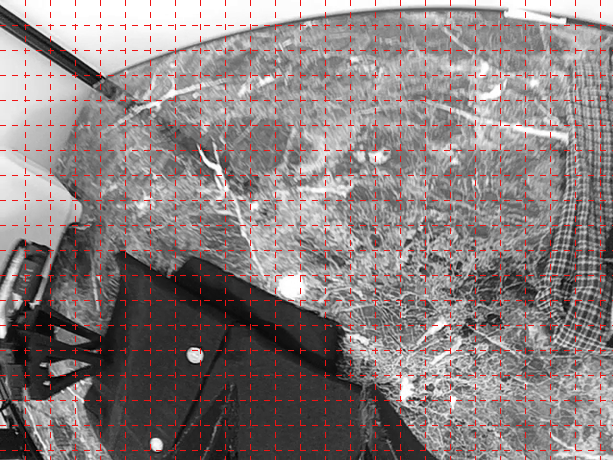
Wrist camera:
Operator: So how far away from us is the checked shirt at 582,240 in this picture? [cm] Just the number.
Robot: 13.8
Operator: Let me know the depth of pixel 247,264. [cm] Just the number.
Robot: 26.0
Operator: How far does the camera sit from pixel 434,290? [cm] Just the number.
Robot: 19.3
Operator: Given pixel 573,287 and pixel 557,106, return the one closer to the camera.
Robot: pixel 573,287
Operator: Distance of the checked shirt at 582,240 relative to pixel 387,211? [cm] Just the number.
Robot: 13.2
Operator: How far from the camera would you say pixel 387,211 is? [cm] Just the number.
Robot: 22.2
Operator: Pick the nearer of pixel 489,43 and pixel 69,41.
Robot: pixel 489,43
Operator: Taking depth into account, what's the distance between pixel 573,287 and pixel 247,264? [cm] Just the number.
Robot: 23.1
